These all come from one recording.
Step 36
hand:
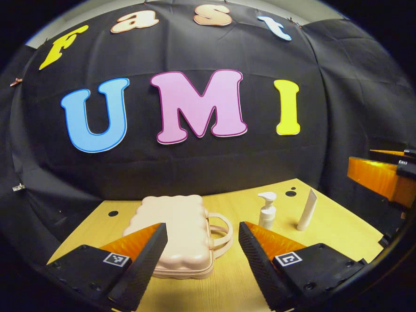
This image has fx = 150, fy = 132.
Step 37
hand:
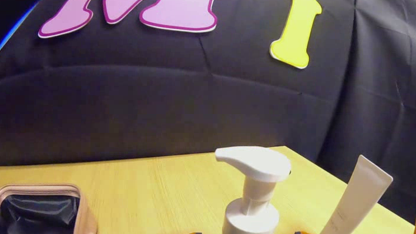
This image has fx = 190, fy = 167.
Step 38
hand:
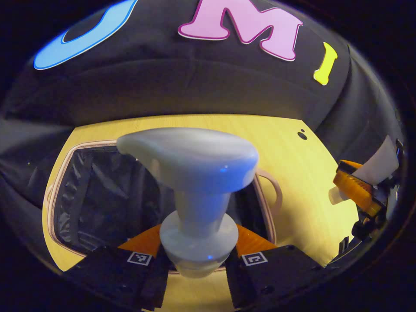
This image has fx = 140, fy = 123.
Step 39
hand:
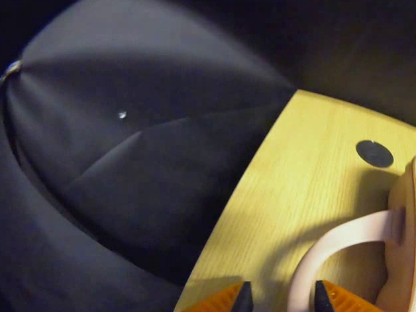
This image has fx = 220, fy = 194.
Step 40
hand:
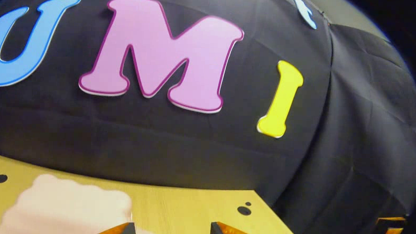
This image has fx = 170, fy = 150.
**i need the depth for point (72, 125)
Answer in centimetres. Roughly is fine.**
Approximately 35 cm.

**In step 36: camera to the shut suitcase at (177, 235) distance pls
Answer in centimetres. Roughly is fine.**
Approximately 29 cm.

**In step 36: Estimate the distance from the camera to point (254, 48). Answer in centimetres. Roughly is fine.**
Approximately 50 cm.

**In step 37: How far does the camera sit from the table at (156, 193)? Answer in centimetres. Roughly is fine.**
Approximately 32 cm.

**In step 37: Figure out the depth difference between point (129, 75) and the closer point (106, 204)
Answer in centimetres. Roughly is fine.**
Approximately 6 cm.

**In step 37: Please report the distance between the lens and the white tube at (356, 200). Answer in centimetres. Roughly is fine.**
Approximately 13 cm.

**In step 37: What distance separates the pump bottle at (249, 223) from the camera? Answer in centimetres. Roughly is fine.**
Approximately 11 cm.

